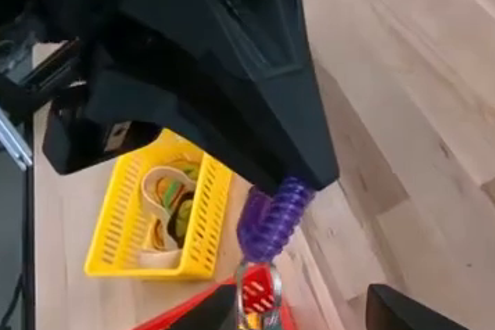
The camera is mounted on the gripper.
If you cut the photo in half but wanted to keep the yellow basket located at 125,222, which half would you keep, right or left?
Left.

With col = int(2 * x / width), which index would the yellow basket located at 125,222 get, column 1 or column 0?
Column 0.

